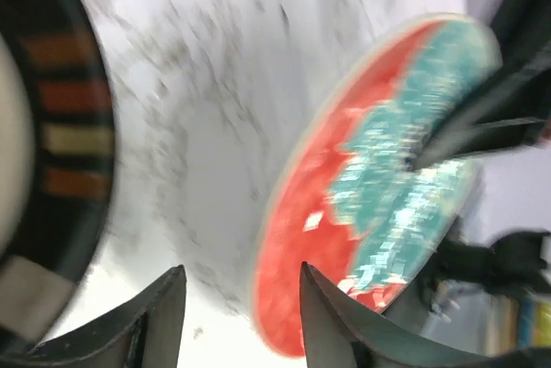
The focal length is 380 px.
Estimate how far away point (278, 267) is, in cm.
19.3
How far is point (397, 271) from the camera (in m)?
0.289
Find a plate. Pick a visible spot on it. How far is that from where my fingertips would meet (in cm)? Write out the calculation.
Where the fingertips would meet: at (241, 274), depth ~ 14.9 cm
Plate: at (353, 214), depth ~ 23.9 cm
Ahead = object depth - fingertip depth = 23.9 - 14.9 = 9.0 cm
Right of the fingertips ~ 6.9 cm
Down from the fingertips ~ -2.6 cm
Distance = sqrt(ahead**2 + right**2 + down**2) = sqrt(9.0**2 + 6.9**2 + (-2.6)**2) = 11.6 cm
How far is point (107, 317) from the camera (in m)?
0.093
